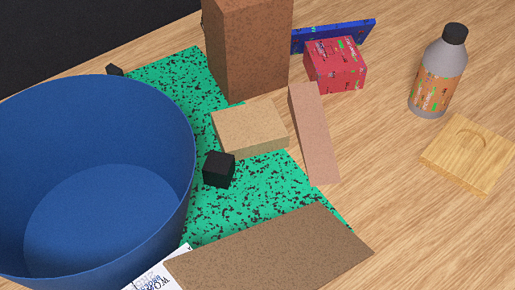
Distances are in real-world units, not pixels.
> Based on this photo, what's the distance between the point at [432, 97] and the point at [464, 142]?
7.8 cm.
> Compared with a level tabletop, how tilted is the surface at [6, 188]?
78 degrees.
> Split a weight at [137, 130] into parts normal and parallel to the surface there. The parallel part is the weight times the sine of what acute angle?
78 degrees.
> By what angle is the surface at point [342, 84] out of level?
90 degrees.
